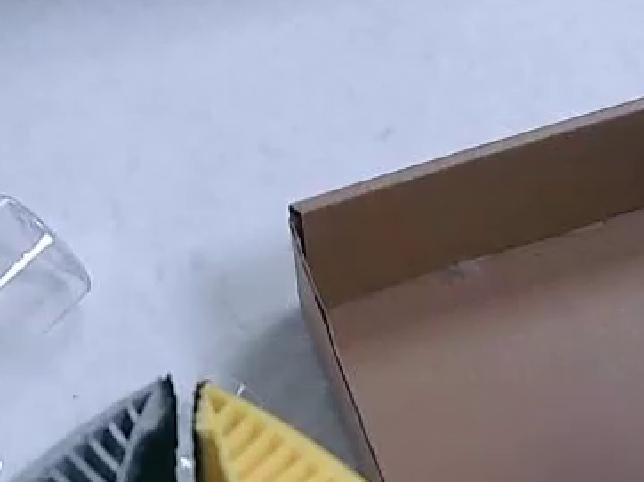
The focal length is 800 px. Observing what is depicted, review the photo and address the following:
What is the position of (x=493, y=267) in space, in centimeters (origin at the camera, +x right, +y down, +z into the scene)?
(5.4, 0.9, 26.5)

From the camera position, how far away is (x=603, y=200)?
264 mm

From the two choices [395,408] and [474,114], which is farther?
[474,114]

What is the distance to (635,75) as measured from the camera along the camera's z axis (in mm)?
319

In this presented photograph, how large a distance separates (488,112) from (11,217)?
0.179 metres

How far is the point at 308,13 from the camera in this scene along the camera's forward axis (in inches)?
13.51

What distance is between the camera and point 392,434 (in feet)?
0.757

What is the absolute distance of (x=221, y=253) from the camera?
0.269 meters

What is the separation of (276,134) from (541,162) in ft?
0.347

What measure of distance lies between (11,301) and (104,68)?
0.372ft

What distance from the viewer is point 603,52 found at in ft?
1.074

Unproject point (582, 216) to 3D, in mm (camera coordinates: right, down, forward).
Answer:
(82, -8, 268)

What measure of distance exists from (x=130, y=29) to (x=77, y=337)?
150mm

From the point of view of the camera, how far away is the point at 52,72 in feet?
1.058

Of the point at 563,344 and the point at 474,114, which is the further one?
the point at 474,114

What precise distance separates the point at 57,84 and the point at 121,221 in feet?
0.257

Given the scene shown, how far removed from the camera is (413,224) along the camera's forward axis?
236 mm

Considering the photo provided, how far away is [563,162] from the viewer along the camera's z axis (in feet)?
0.776

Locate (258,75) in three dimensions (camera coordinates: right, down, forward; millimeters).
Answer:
(-25, -66, 321)

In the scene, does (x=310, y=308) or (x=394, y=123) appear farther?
(x=394, y=123)

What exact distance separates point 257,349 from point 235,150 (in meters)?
0.085
